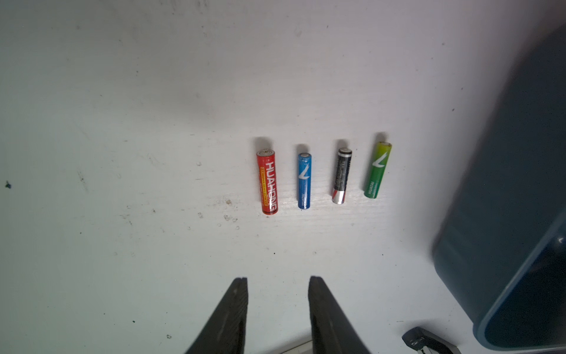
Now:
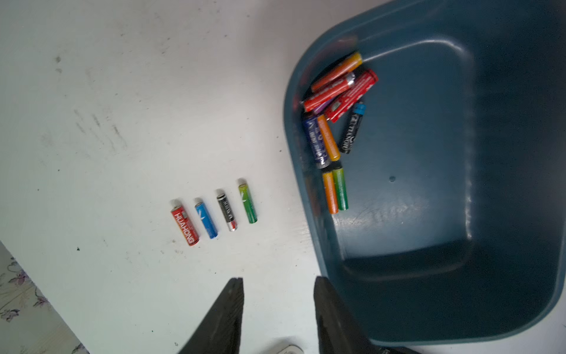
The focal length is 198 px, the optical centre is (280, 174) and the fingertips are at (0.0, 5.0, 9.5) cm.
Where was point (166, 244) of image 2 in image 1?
[212, 205]
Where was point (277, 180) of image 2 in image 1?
[425, 148]
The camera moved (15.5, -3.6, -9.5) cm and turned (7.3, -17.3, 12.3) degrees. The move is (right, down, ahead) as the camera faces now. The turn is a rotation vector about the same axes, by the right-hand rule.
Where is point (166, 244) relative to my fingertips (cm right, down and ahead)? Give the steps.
In image 1: (212, 205)
Lens distortion: small
With the camera's turn undone = (212, 205) rotated by (-7.3, 17.3, -12.3) degrees = (283, 237)
Parallax in x = 283 - 166 = 117 px
Pixels from centre = 283 - 280 = 3 px
Depth = (focal length * move right - pixels from centre * move ahead) / parallax = (198 * 15.5 - 3 * (-9.5)) / 117 = (3069 - (-28.5)) / 117 = 3097.5 / 117 = 26.5 cm
Right of the camera: about -15.3 cm
Down from the camera: about 8.7 cm
From the fingertips = (right, down, depth) - fingertips = (-15.3, 8.7, 26.5) - (0.0, 5.0, 9.5) = (-15.3, 3.7, 17.0) cm
If I closed now, would that point be between the fingertips? no
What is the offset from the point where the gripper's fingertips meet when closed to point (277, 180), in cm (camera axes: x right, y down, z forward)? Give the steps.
In image 1: (425, 148)
Lens distortion: small
With the camera's turn undone = (425, 148) rotated by (-7.3, 17.3, -12.3) degrees = (531, 121)
Parallax in x = 531 - 277 = 254 px
Pixels from centre = 531 - 280 = 251 px
Depth = (focal length * move right - pixels from centre * move ahead) / parallax = (198 * 15.5 - 251 * (-9.5)) / 254 = (3069 - (-2384.5)) / 254 = 5453.5 / 254 = 21.5 cm
Right of the camera = (x - centre x) * depth / focal length = (277 - 280) * 21.5 / 198 = -0.3 cm
Down from the camera = (y - centre y) * depth / focal length = (180 - 174) * 21.5 / 198 = 0.7 cm
From the fingertips = (right, down, depth) - fingertips = (-0.3, 0.7, 21.5) - (0.0, 5.0, 9.5) = (-0.3, -4.3, 12.0) cm
If I closed now, would that point be between the fingertips? no
